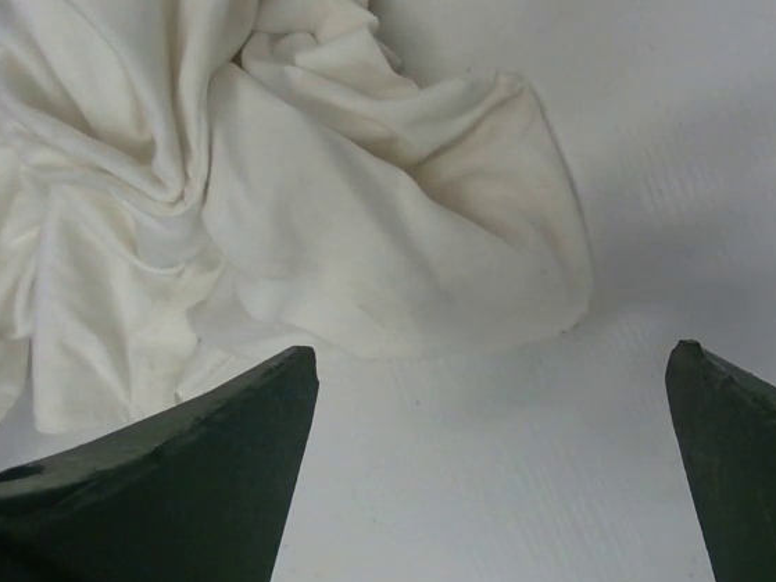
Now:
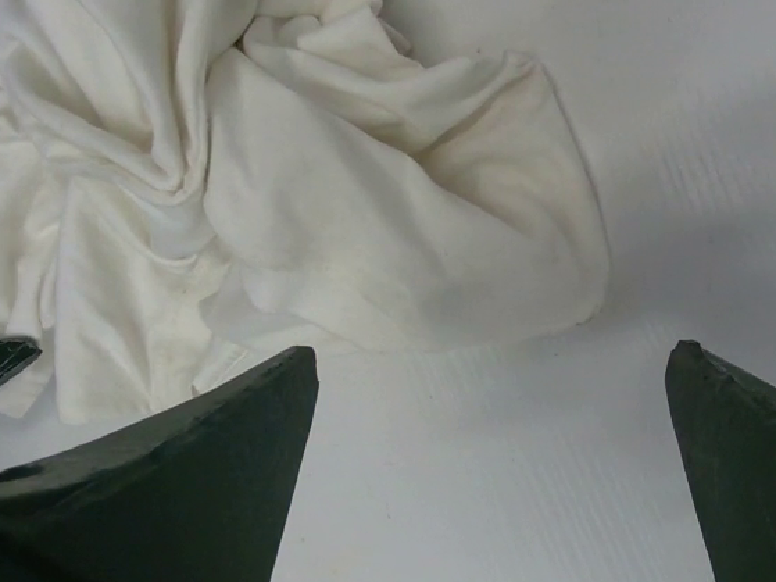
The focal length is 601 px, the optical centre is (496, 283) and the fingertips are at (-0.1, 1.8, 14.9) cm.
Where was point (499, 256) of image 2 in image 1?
[489, 267]
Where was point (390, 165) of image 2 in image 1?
[385, 179]
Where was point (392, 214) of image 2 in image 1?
[388, 227]
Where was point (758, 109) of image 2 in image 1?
[731, 132]
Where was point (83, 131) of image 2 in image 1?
[78, 141]
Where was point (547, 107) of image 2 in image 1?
[535, 126]
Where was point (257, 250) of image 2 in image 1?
[254, 260]
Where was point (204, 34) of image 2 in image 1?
[208, 50]
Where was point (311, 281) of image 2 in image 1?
[306, 290]
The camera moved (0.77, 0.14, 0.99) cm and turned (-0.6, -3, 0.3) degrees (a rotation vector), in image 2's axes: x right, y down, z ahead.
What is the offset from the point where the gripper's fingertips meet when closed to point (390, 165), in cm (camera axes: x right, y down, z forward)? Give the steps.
Match in image 1: (385, 179)
Lens distortion: small
With the camera's turn undone = (385, 179) rotated by (0.6, 3, -0.3) degrees = (417, 174)
Shift in x = 417 - 390 = 27 px
Pixels from centre = 417 - 496 = -79 px
Depth = (focal length * move right - pixels from centre * move ahead) / shift = (601 * 0.77 - (-79) * 0.99) / 27 = (462.77 - (-78.21)) / 27 = 540.98 / 27 = 20.0 cm
Right of the camera = (x - centre x) * depth / focal length = (390 - 496) * 20.0 / 601 = -3.5 cm
Down from the camera = (y - centre y) * depth / focal length = (165 - 283) * 20.0 / 601 = -3.9 cm
From the fingertips = (right, down, depth) - fingertips = (-3.5, -3.9, 20.0) - (-0.1, 1.8, 14.9) = (-3.4, -5.7, 5.1) cm
If I closed now, would that point be between the fingertips? no
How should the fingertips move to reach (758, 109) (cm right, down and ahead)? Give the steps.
Match in image 1: (731, 132)
Lens distortion: small, but the shift is too small to rely on once the turn is undone
Estimated depth: about 18.6 cm
Right of the camera = (x - centre x) * depth / focal length = (758 - 496) * 18.6 / 601 = 8.1 cm
Down from the camera = (y - centre y) * depth / focal length = (109 - 283) * 18.6 / 601 = -5.4 cm
From the fingertips = (right, down, depth) - fingertips = (8.1, -5.4, 18.6) - (-0.1, 1.8, 14.9) = (8.2, -7.2, 3.7) cm
If I closed now, would that point be between the fingertips? no
